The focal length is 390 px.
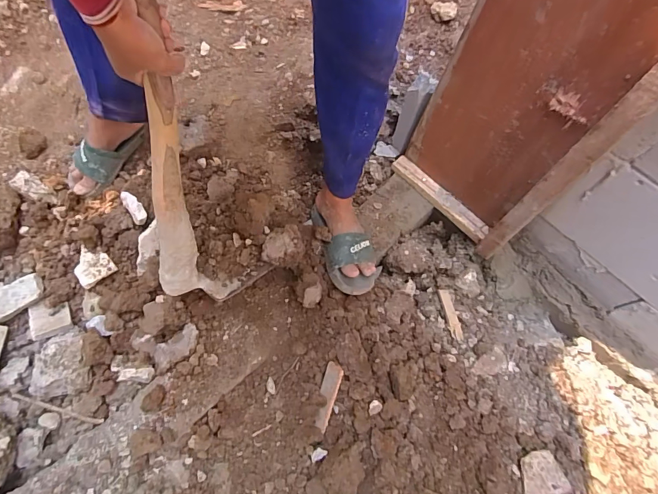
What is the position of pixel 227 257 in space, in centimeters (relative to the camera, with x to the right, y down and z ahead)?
(-18.9, 1.8, 71.6)

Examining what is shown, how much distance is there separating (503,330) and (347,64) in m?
0.682

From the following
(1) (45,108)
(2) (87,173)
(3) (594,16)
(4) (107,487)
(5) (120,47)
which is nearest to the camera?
(5) (120,47)

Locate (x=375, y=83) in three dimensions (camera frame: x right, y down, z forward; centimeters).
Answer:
(7.1, -25.6, 60.5)

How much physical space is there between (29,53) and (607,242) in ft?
4.743

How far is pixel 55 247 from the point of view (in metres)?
0.832

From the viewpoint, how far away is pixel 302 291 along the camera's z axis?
2.602 feet

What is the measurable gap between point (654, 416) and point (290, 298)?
0.804 meters

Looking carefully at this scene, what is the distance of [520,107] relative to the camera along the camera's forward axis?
69.4cm

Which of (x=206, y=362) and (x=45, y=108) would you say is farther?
(x=45, y=108)

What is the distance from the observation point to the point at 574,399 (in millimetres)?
842

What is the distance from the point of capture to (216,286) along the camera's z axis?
71.5 centimetres

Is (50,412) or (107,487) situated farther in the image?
(50,412)

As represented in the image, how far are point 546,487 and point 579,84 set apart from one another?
2.293ft

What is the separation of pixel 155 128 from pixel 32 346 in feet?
1.790

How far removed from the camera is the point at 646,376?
86.5cm

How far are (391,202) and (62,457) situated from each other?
2.859 ft

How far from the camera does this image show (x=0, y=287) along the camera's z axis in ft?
2.548

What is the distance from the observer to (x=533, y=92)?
662mm

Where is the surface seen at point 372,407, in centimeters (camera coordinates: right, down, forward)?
(7.9, 30.1, 75.1)

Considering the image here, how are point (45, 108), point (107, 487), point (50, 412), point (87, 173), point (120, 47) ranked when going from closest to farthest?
point (120, 47) → point (107, 487) → point (50, 412) → point (87, 173) → point (45, 108)

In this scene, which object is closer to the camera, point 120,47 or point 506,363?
point 120,47

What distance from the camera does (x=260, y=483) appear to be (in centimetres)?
71.3
